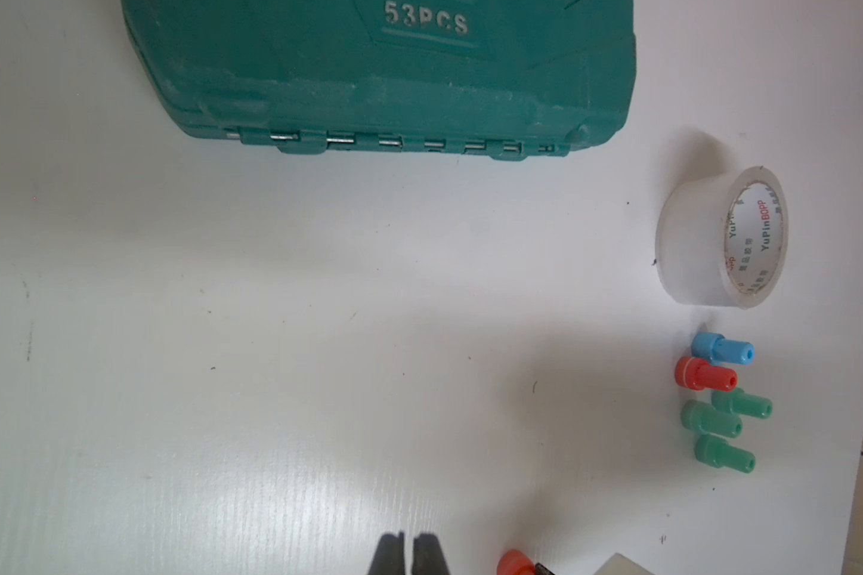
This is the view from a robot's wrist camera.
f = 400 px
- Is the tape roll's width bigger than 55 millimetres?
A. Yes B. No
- A
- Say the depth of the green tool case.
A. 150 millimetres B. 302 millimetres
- A
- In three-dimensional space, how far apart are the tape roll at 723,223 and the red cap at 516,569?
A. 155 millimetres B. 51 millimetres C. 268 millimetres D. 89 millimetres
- C
